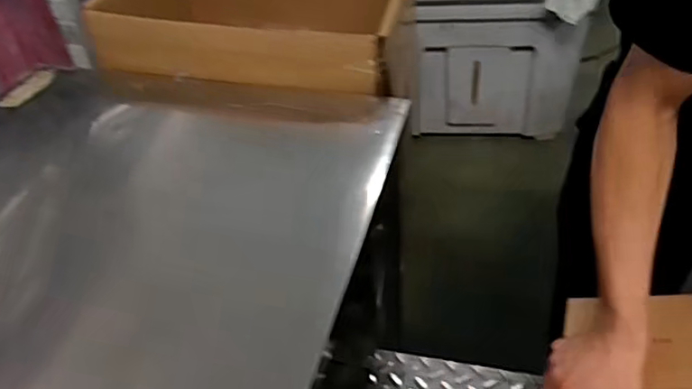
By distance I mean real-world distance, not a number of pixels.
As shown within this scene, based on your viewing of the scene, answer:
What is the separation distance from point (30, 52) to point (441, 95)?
1.324 m

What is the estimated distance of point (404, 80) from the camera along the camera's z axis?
1.123m

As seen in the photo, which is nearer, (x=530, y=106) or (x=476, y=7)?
(x=476, y=7)

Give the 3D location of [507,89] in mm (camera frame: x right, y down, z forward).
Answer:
(545, -354, 1982)

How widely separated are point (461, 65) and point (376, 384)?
127.1 cm

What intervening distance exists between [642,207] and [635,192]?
0.016 meters

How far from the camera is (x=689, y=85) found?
528mm

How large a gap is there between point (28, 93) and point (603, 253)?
0.989 meters

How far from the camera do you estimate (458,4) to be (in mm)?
1784

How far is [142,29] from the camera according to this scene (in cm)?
101.9

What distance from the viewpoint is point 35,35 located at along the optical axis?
67.85 inches

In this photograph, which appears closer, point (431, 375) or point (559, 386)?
point (559, 386)

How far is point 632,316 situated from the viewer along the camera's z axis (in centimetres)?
59.0

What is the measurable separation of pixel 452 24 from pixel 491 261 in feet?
2.667

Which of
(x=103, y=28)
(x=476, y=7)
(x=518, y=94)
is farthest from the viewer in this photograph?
(x=518, y=94)

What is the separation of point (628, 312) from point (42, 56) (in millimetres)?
1754

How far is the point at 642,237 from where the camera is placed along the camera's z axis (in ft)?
1.920

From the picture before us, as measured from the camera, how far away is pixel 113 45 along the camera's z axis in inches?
41.00

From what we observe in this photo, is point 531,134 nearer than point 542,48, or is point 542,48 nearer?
point 542,48

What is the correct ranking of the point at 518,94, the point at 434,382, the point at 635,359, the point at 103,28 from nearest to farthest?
the point at 635,359 < the point at 434,382 < the point at 103,28 < the point at 518,94

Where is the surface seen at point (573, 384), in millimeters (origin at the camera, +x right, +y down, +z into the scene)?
(226, 187, 598)

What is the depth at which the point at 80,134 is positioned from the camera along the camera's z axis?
1625 millimetres

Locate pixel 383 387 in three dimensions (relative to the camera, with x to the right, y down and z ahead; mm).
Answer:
(59, 303, 943)
